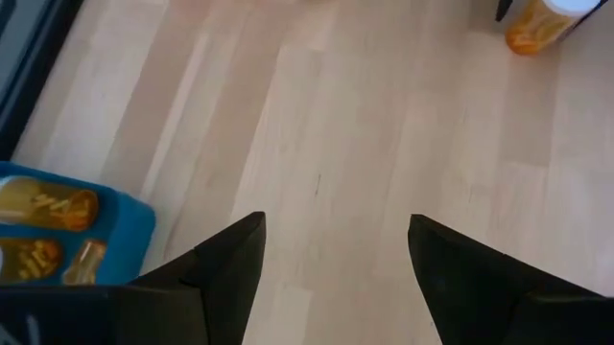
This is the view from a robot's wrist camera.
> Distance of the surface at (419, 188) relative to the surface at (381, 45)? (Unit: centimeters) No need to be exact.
Around 16 centimeters
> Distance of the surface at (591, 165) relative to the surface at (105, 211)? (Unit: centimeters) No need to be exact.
Around 47 centimeters
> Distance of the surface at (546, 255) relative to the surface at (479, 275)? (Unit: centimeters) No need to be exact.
Around 28 centimeters
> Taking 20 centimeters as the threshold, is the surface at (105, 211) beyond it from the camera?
Yes
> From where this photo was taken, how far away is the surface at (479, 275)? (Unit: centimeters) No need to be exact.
Around 7 centimeters
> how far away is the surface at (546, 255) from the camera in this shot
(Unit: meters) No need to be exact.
Around 0.28 meters
